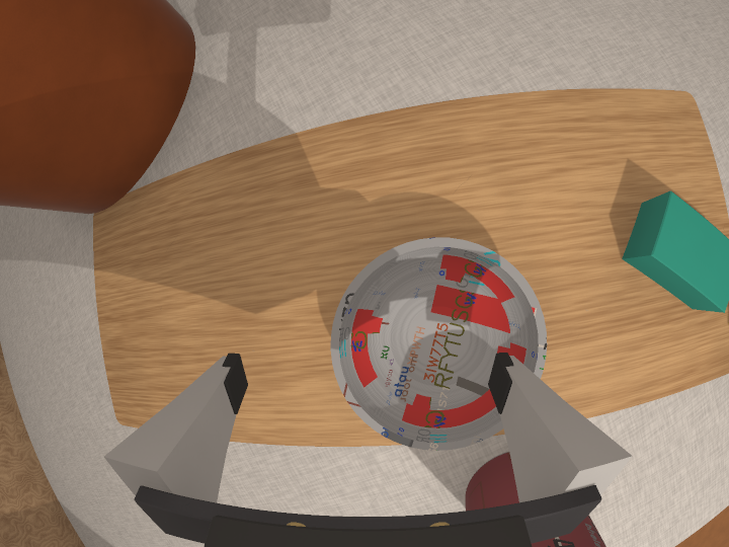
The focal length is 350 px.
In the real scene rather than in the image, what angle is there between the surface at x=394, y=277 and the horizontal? 55 deg
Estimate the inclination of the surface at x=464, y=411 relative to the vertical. 36 deg
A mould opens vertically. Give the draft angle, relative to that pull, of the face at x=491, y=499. 0 deg
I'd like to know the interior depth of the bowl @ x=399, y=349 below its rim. 1.5 inches
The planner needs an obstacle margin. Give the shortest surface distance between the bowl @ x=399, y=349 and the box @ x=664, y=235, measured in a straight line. 2.8 inches
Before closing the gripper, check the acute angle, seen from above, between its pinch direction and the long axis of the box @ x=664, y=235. 28 deg
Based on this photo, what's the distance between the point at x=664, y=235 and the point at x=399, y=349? 6.4 inches
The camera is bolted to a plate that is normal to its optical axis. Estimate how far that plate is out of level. 13 deg
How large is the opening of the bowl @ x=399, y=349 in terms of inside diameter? 3.7 inches
